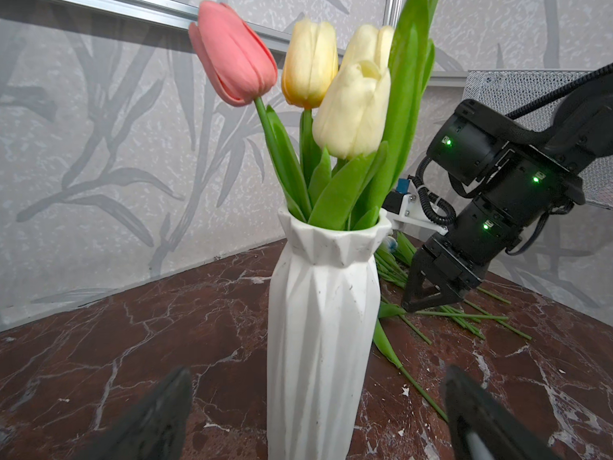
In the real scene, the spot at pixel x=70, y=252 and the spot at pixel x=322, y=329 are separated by 0.468 m, point to point.
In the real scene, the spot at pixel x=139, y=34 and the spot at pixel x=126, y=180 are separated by 0.204 m, point to point.
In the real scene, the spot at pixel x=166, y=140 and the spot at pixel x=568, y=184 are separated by 0.541 m, point to point.
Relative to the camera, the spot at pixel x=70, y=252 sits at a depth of 0.435 m.
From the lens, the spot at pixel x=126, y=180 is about 0.451 m away.
